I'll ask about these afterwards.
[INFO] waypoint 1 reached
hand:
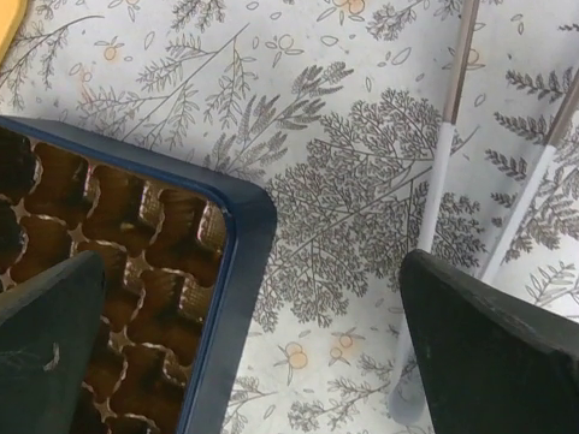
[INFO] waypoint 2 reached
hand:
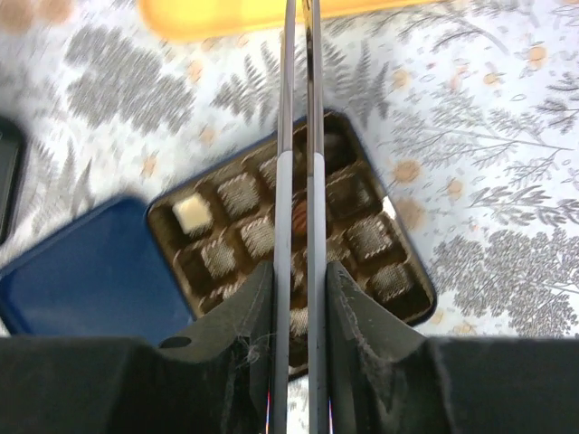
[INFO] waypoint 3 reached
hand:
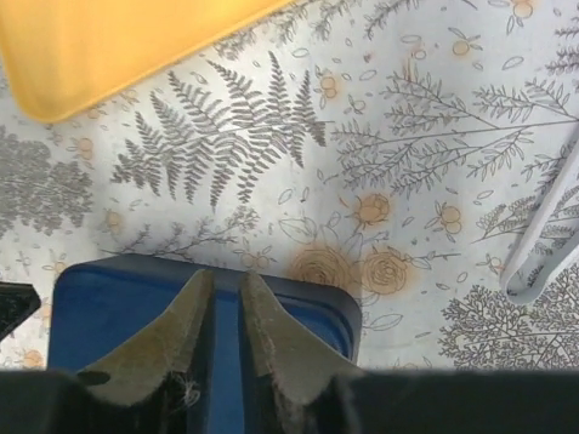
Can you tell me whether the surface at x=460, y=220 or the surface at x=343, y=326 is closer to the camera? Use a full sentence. Of the surface at x=460, y=220 and the surface at x=343, y=326, the one in front from the camera's view is the surface at x=343, y=326.
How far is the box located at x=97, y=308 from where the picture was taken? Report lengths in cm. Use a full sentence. The box located at x=97, y=308 sits 30.6cm from the camera.
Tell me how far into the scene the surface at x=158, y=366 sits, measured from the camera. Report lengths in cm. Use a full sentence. Along the camera's viewing axis, the surface at x=158, y=366 is 7.8cm out.
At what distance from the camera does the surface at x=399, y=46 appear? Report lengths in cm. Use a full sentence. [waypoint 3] The range from the camera to the surface at x=399, y=46 is 32.6cm.
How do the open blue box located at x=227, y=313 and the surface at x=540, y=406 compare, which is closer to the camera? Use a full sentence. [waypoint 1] Comparing the open blue box located at x=227, y=313 and the surface at x=540, y=406, the smaller distance from the camera belongs to the surface at x=540, y=406.
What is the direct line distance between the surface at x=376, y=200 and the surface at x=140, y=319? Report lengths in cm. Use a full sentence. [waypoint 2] Measured in 3D, the distance from the surface at x=376, y=200 to the surface at x=140, y=319 is 25.3cm.
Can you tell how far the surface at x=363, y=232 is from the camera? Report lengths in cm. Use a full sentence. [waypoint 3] The surface at x=363, y=232 has a depth from the camera of 33.5cm.
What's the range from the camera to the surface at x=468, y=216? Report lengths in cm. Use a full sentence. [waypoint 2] In camera coordinates, the surface at x=468, y=216 has a depth of 34.4cm.
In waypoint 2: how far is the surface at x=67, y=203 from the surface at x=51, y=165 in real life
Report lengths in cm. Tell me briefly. Straight-line distance, the surface at x=51, y=165 to the surface at x=67, y=203: 3.9cm.
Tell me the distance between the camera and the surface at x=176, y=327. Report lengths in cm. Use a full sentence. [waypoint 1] The z-distance from the camera to the surface at x=176, y=327 is 27.1cm.
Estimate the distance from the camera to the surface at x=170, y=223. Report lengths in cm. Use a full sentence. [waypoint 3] The camera depth at the surface at x=170, y=223 is 36.3cm.
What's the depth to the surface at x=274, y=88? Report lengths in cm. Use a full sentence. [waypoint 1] The depth of the surface at x=274, y=88 is 28.5cm.
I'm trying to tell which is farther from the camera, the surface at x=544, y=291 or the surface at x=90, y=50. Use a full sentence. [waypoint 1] Of the two, the surface at x=544, y=291 and the surface at x=90, y=50, the farther is the surface at x=90, y=50.
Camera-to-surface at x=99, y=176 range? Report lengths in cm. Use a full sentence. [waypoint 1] From the lens, the surface at x=99, y=176 is about 27.0cm away.
